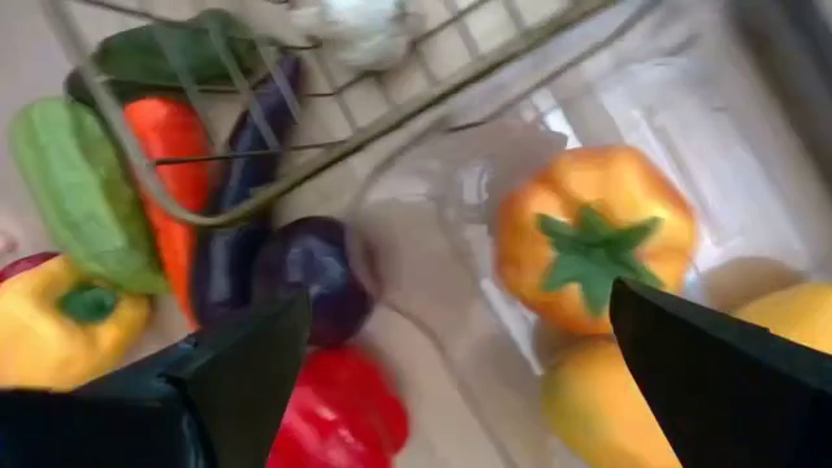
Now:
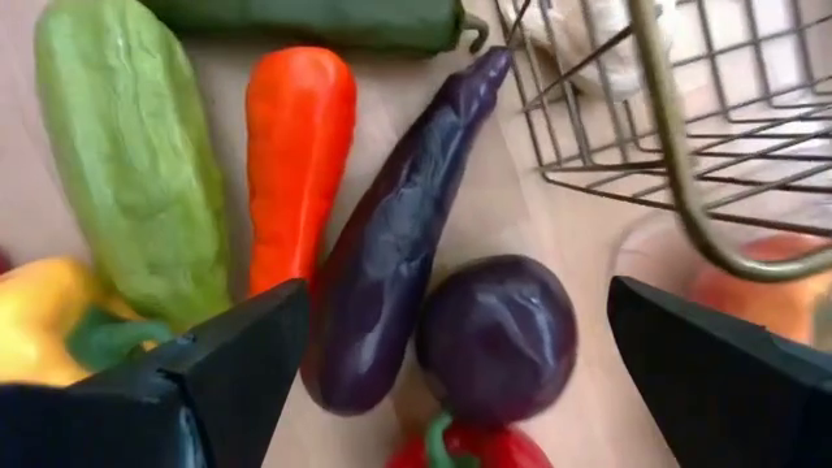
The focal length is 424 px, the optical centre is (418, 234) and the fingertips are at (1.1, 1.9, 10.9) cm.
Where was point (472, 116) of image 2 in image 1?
[269, 118]
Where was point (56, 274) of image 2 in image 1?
[49, 267]
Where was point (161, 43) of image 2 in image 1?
[67, 122]
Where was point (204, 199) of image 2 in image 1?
[110, 212]
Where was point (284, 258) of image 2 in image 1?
[169, 240]
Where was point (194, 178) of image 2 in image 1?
[100, 201]
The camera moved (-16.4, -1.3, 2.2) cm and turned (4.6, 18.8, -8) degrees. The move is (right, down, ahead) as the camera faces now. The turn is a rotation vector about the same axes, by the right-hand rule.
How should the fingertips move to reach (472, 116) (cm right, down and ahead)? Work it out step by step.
In image 1: (269, 118)
Lens distortion: small
With the camera's turn undone = (269, 118) rotated by (-4.6, -18.8, 8) degrees = (112, 103)
Shift in x = 112 - 472 = -360 px
Pixels from centre = 112 - 418 = -306 px
Depth = (focal length · move right - pixels from centre · move ahead) / shift = (424 · (-16.4) - (-306) · 2.2) / (-360) = (-6953.6 - (-673.2)) / (-360) = -6280.4 / (-360) = 17.4 cm
Right of the camera = (x - centre x) · depth / focal length = (472 - 418) · 17.4 / 424 = 2.2 cm
Down from the camera = (y - centre y) · depth / focal length = (116 - 234) · 17.4 / 424 = -4.8 cm
Offset = (right, down, depth) - fingertips = (2.2, -4.8, 17.4) - (1.1, 1.9, 10.9) = (1.1, -6.7, 6.5) cm
Between the fingers? no
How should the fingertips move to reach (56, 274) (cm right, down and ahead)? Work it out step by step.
In image 1: (49, 267)
Lens distortion: small
With the camera's turn undone = (49, 267) rotated by (-4.6, -18.8, 8) degrees = (-320, 236)
Shift in x = -320 - 56 = -376 px
Pixels from centre = -320 - 418 = -738 px
Depth = (focal length · move right - pixels from centre · move ahead) / shift = (424 · (-16.4) - (-738) · 2.2) / (-376) = (-6953.6 - (-1623.6)) / (-376) = -5330 / (-376) = 14.2 cm
Right of the camera ≈ -12.3 cm
Down from the camera ≈ 1.4 cm
Offset = (right, down, depth) - fingertips = (-12.3, 1.4, 14.2) - (1.1, 1.9, 10.9) = (-13.4, -0.5, 3.3) cm
Between the fingers? no
